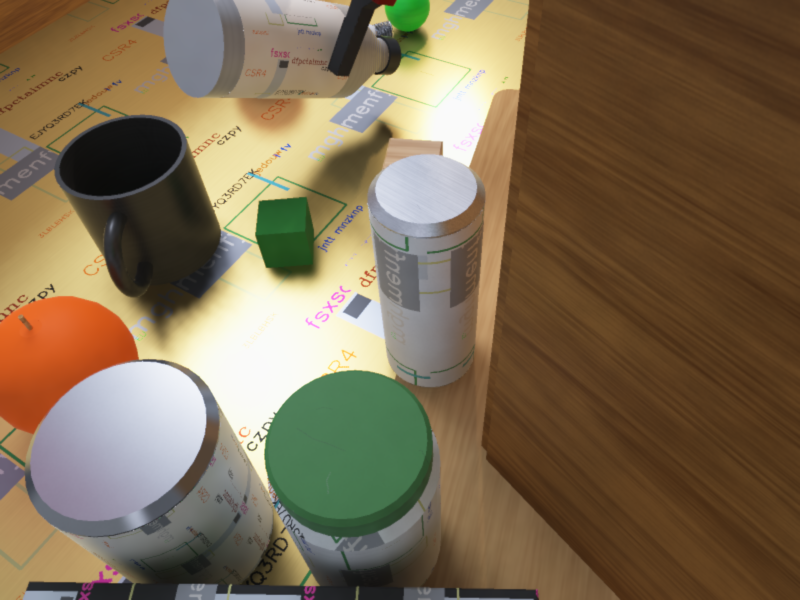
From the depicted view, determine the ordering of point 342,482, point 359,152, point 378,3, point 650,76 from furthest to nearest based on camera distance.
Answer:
point 359,152 > point 378,3 > point 342,482 > point 650,76

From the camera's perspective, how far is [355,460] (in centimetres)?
23.0

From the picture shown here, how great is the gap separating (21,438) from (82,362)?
85 mm

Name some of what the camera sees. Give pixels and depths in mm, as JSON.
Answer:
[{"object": "bottle", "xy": [266, 49], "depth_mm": 404}, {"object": "cube", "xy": [285, 232], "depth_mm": 417}]

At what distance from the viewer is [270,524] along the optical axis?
324 mm

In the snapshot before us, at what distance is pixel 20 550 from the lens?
0.332 m

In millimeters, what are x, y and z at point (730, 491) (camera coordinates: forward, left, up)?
(191, -98, -57)

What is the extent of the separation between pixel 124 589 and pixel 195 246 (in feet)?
0.802

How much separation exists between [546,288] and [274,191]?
322 millimetres

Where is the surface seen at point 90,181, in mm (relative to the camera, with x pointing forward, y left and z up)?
(432, 207, 79)

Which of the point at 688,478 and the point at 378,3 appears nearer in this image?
the point at 688,478

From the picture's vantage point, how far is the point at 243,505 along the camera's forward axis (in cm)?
28.2

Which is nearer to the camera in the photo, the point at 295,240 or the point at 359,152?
the point at 295,240

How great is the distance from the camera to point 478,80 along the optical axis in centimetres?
56.4

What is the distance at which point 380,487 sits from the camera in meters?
0.224

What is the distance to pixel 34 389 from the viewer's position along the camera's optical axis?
321 millimetres

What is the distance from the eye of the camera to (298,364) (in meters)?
0.393

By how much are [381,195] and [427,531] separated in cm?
14.2
